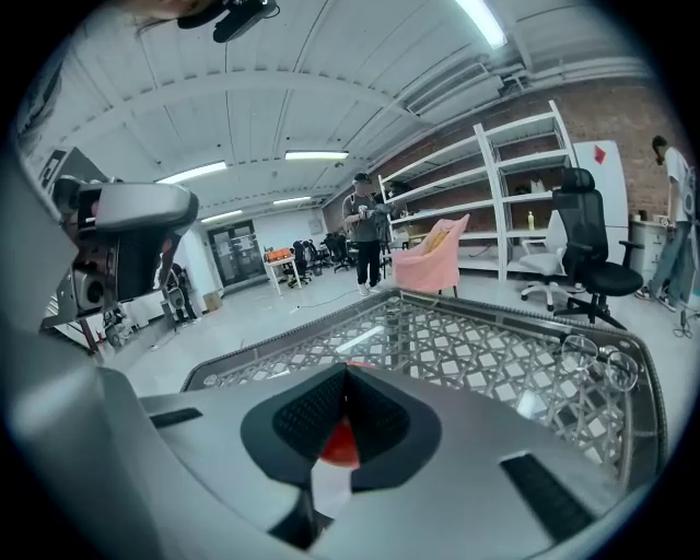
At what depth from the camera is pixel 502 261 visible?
148.3cm

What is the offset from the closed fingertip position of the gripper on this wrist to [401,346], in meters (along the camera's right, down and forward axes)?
(0.091, 0.061, 0.153)

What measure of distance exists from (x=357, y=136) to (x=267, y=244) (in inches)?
157.92

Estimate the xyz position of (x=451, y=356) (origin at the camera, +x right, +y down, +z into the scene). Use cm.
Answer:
(14.1, 11.1, 20.1)

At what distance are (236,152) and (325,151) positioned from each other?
4.546 ft

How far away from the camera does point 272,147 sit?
2.061 metres

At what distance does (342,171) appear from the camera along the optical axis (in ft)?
12.016

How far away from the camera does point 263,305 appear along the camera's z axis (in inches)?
108.90

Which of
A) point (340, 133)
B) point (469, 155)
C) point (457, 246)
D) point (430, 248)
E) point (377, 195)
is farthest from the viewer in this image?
point (377, 195)

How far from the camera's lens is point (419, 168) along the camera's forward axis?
2.189m

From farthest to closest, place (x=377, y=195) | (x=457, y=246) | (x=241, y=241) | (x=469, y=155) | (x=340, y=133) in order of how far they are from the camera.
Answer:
(x=241, y=241), (x=377, y=195), (x=340, y=133), (x=469, y=155), (x=457, y=246)

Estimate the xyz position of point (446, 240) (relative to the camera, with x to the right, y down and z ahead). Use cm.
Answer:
(69.3, -28.1, 109.5)

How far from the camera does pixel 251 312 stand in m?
2.574

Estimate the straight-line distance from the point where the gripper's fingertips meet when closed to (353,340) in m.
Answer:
0.210

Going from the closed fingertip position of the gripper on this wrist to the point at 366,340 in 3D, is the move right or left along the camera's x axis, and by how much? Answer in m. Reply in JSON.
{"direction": "right", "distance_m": 0.035}

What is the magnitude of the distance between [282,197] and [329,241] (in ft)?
6.059

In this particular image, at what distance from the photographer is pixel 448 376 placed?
17.1 centimetres

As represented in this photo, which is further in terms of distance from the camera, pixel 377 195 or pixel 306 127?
pixel 377 195

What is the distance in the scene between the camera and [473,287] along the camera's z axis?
1617mm

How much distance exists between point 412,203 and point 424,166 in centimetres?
79.4

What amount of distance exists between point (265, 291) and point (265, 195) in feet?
8.385

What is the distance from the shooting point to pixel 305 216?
17.033 feet

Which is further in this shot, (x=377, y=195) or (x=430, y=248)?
(x=377, y=195)

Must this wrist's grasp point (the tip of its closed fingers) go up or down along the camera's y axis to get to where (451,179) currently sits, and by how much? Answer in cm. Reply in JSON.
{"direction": "up", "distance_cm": 130.1}

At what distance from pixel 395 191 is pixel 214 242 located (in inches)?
214.85

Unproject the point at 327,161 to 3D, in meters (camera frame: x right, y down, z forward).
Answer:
(-0.518, -2.472, 3.031)
